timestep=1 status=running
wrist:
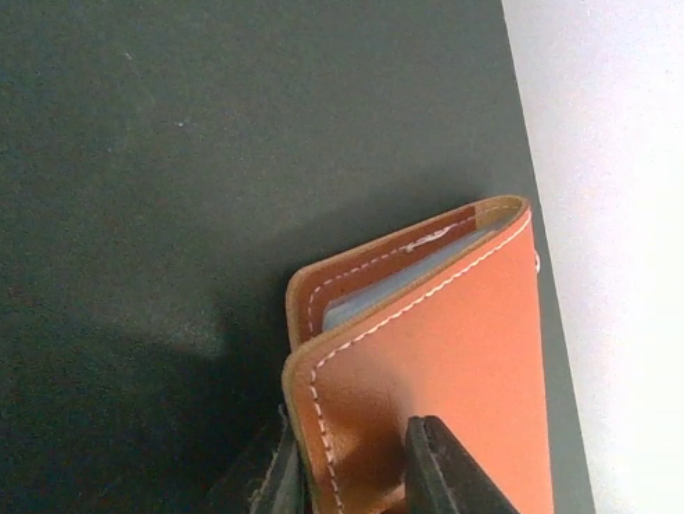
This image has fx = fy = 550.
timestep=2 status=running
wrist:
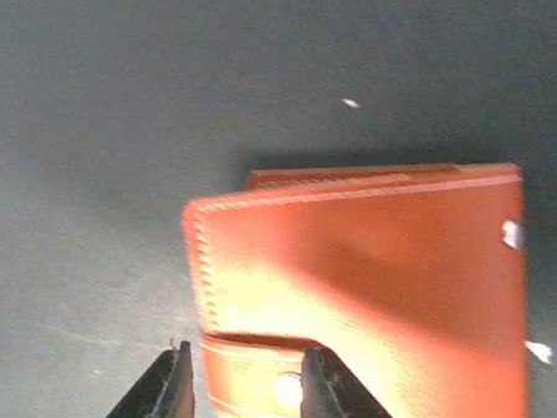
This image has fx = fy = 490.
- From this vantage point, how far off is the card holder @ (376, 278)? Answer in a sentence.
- The range from the camera to the card holder @ (376, 278) is 12.0 cm.
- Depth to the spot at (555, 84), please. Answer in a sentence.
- The range from the camera to the spot at (555, 84) is 12.3 cm.
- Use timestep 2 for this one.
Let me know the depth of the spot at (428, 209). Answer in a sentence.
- Looking through the camera, the spot at (428, 209) is about 11.7 cm away.
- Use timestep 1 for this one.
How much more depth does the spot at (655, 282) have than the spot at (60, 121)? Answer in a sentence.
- Along the optical axis, the spot at (655, 282) lies beyond the spot at (60, 121) by 15.0 cm.
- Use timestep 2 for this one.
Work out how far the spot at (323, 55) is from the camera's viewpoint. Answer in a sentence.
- The photo places the spot at (323, 55) at a depth of 13.7 cm.
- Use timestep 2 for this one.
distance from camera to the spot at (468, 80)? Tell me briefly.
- The depth of the spot at (468, 80) is 12.8 cm.
